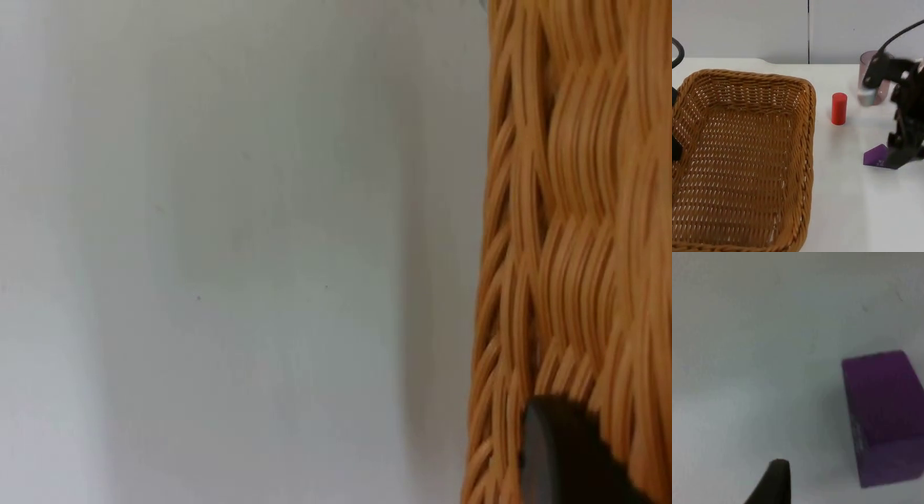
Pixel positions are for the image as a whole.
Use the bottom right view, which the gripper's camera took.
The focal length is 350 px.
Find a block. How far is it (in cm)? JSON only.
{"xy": [887, 416], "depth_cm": 13.7}
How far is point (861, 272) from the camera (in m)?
0.156
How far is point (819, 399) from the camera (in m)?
0.160
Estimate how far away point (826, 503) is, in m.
0.166
